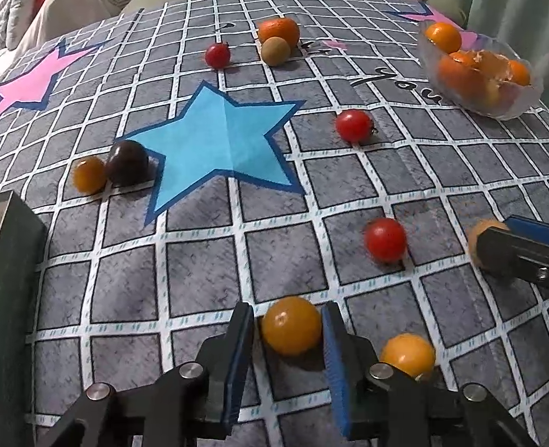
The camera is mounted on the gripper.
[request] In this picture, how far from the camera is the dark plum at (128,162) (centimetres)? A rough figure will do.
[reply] 16
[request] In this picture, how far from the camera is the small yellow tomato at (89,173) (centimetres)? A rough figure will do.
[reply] 16
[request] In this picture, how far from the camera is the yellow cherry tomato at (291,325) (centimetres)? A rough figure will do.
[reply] 11
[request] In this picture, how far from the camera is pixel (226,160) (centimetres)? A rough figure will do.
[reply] 18
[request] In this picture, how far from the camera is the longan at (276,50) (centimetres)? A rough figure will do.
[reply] 23
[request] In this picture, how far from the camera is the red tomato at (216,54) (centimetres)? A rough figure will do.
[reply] 23
